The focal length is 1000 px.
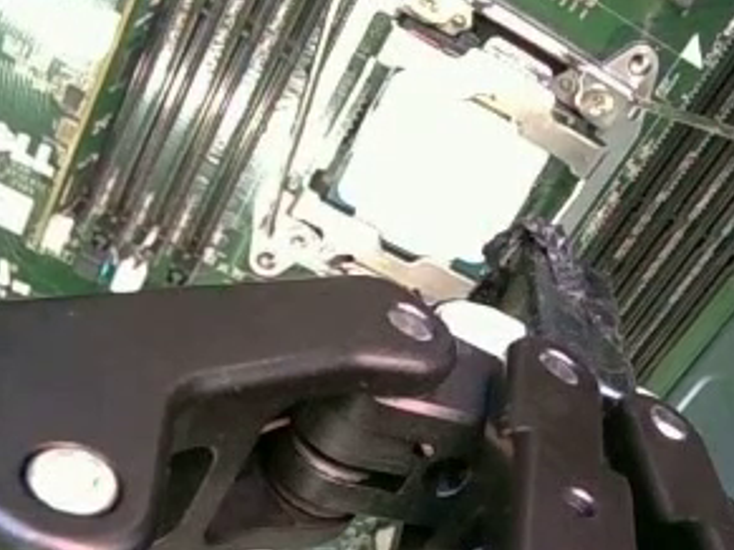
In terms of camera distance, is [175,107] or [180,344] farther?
[175,107]

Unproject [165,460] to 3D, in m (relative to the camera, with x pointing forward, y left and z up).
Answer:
(0.082, 0.016, -0.015)

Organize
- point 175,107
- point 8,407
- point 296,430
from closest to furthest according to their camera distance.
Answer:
point 8,407, point 296,430, point 175,107

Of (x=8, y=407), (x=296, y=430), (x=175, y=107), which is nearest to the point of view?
(x=8, y=407)

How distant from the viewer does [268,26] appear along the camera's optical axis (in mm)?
247

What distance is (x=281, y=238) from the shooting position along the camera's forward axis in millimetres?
269

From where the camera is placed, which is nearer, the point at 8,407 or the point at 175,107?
the point at 8,407

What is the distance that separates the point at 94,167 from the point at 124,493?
0.198m

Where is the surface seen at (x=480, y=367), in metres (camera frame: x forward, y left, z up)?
(0.127, -0.015, -0.012)

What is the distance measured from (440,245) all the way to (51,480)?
193 mm

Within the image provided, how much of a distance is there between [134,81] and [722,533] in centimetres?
19.4

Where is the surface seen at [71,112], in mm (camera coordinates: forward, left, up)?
(264, 73, 40)

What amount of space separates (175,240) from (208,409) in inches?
7.16

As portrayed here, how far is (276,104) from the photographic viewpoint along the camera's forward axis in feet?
0.838

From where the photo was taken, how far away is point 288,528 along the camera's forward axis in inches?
4.68

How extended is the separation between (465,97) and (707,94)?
0.060 meters

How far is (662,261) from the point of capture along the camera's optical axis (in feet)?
0.865

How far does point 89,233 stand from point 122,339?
178 millimetres

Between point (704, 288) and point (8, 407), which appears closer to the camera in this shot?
point (8, 407)

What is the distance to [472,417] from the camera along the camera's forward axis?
0.383 ft

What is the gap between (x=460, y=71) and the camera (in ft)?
0.770

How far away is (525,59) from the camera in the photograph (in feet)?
0.768

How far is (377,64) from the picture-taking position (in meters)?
0.246
